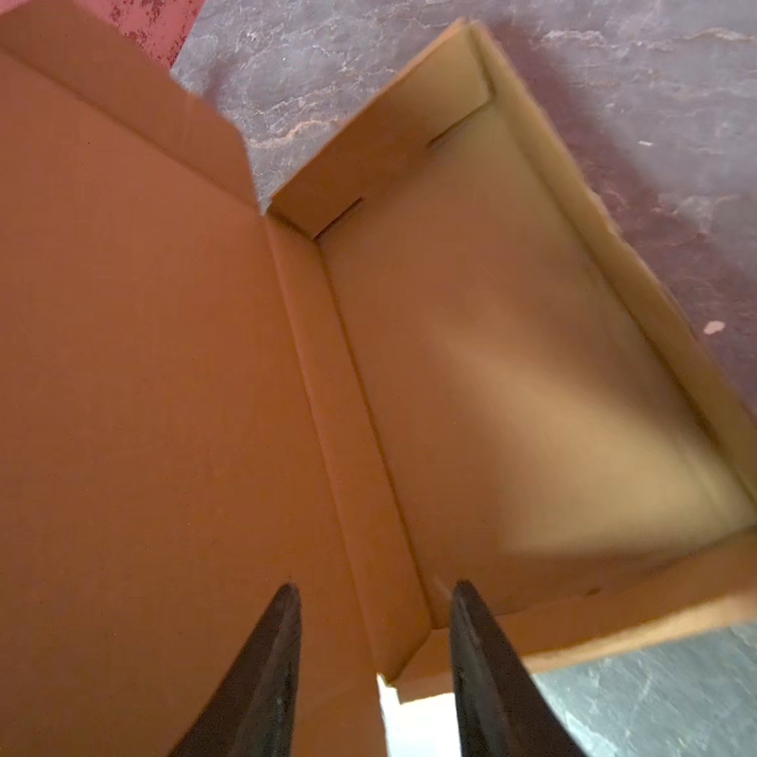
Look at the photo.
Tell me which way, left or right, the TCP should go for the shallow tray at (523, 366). right
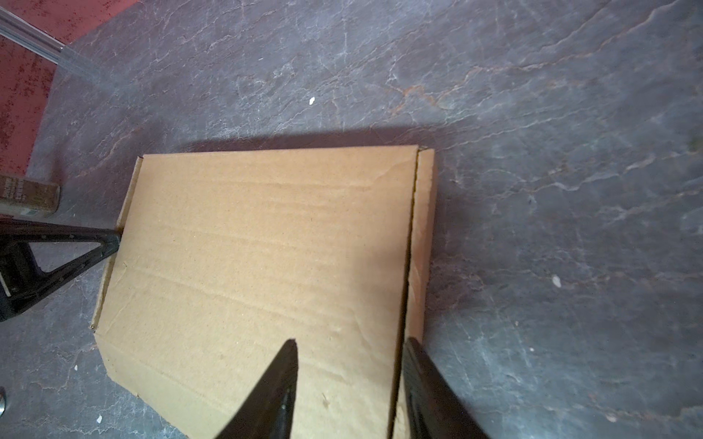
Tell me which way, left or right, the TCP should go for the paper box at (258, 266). left
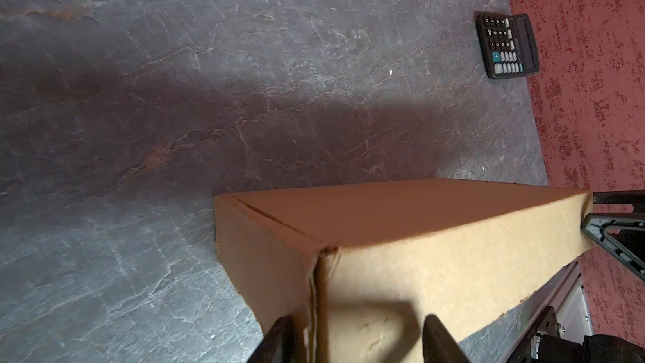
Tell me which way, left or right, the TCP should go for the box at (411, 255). right
